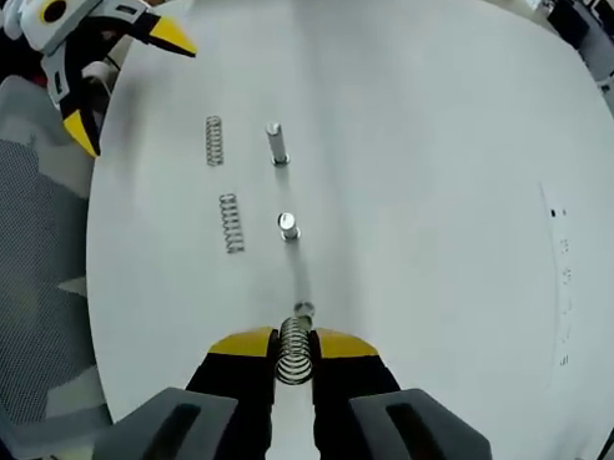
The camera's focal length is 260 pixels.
### Which is the closer of the two, the point at (201, 324) or the point at (267, 107)?
The point at (201, 324)

### Give me the depth of the point at (243, 232). A rough figure will do.
Roughly 23 cm

### What's the length of the vector from the point at (243, 232) to the point at (267, 107)? A rough figure will do.
Roughly 13 cm

### What depth does the camera see the point at (360, 57) at? A rough figure will do.
Roughly 27 cm

